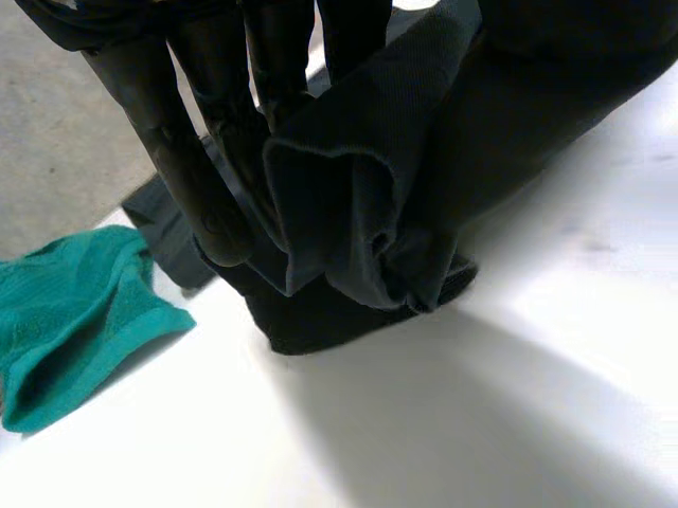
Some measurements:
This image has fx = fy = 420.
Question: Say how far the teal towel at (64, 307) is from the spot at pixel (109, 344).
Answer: 10.2 centimetres

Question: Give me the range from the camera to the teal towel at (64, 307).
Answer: 33.8 centimetres

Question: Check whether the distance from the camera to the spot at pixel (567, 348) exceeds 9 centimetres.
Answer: yep

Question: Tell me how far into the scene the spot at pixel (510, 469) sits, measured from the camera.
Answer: 14.2 centimetres

